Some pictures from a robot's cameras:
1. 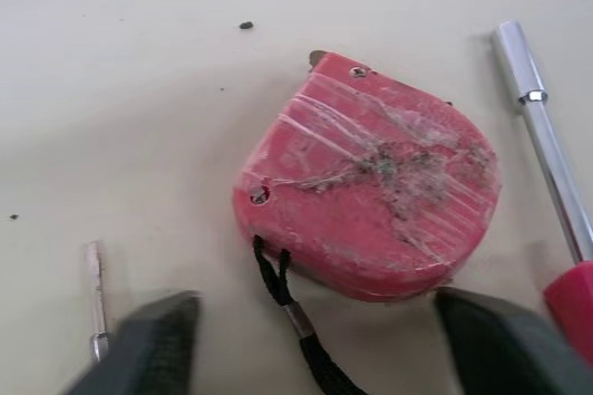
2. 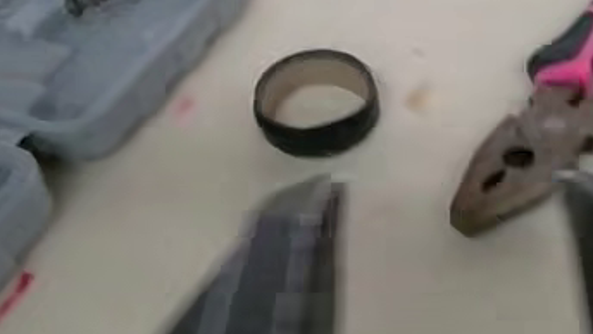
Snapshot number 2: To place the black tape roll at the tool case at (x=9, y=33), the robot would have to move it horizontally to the left in the image.
